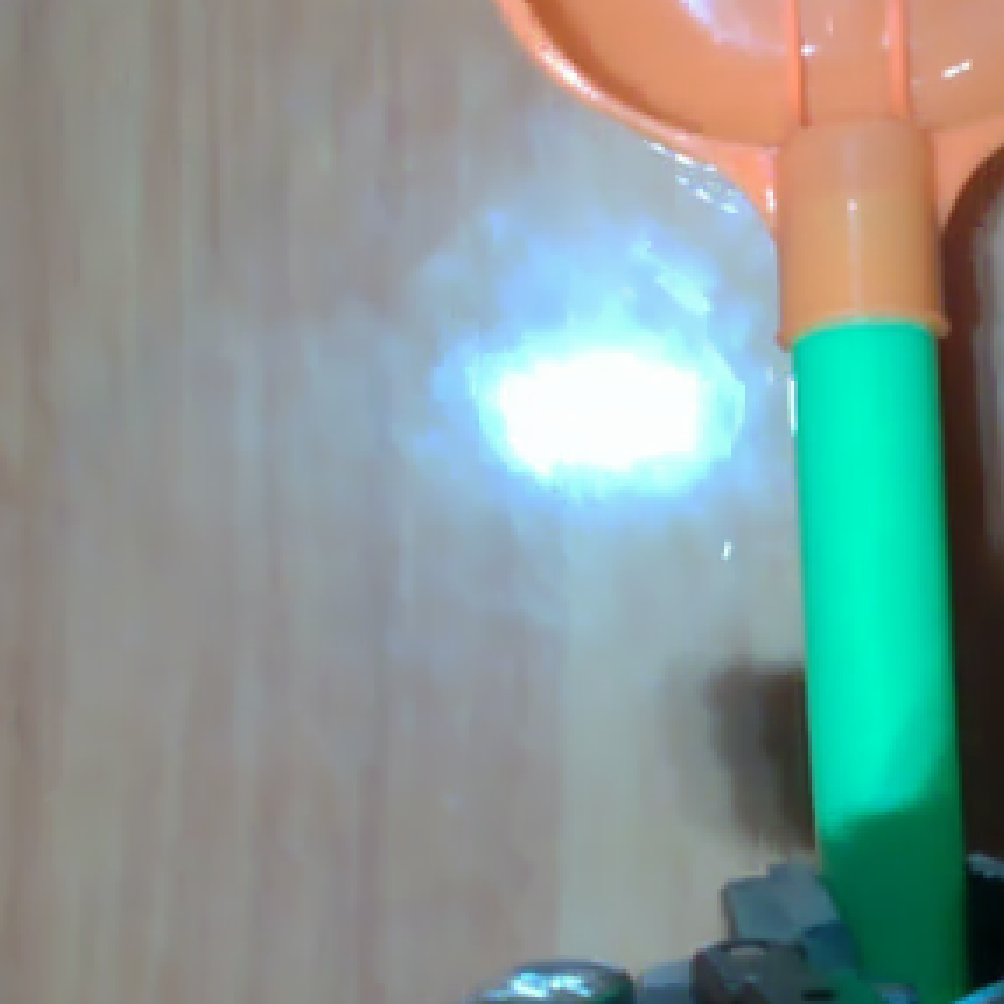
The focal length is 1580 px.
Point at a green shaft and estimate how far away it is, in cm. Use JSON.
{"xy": [865, 386], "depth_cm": 18.5}
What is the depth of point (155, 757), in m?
0.307
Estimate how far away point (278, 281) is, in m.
0.291
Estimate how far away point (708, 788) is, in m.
0.292
